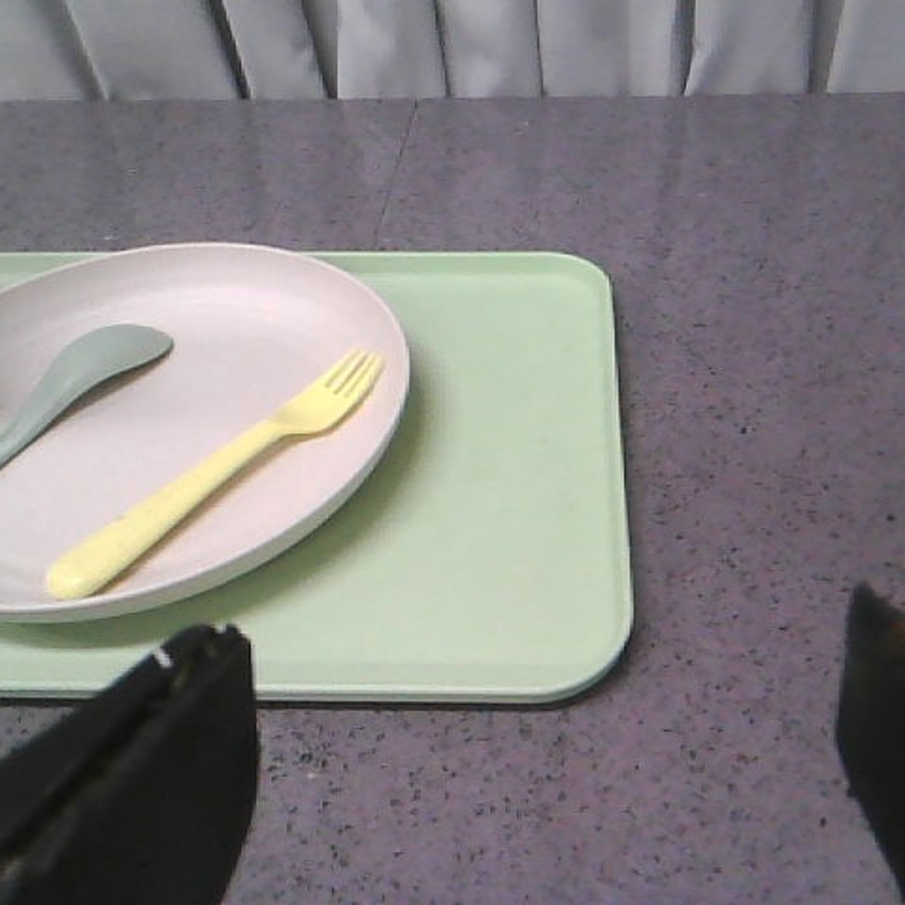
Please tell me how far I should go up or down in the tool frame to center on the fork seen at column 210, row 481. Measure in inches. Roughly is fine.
down: 3 inches

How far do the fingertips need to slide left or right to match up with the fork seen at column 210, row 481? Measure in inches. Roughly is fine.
left: 5 inches

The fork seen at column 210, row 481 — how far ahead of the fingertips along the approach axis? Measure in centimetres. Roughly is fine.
roughly 24 centimetres

